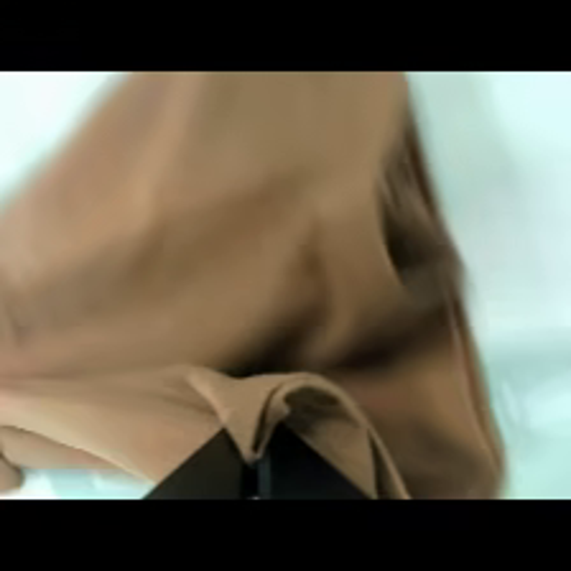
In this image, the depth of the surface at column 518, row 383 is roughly 19 cm.
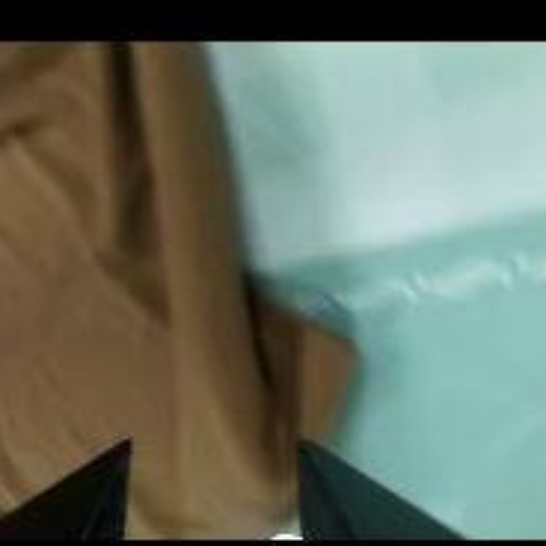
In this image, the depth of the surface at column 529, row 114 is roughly 22 cm.
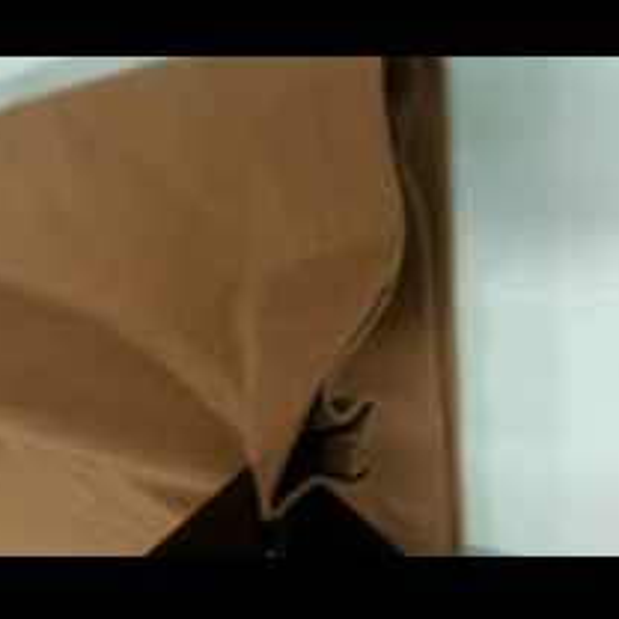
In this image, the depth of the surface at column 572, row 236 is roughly 17 cm.
